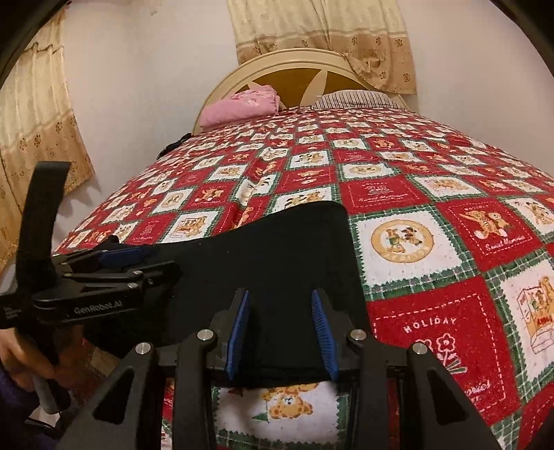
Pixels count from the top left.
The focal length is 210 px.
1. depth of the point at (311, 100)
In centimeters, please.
It's 145.4 centimeters away.
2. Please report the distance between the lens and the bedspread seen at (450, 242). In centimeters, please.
The bedspread seen at (450, 242) sits about 12.0 centimeters away.
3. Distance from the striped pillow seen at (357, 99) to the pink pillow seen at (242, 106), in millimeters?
My estimate is 775 millimeters.
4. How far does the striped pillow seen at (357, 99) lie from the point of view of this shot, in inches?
44.8 inches, roughly.
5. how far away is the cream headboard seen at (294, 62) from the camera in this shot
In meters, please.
It's 1.258 meters away.
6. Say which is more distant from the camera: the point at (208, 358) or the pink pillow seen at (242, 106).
I'd go with the pink pillow seen at (242, 106).
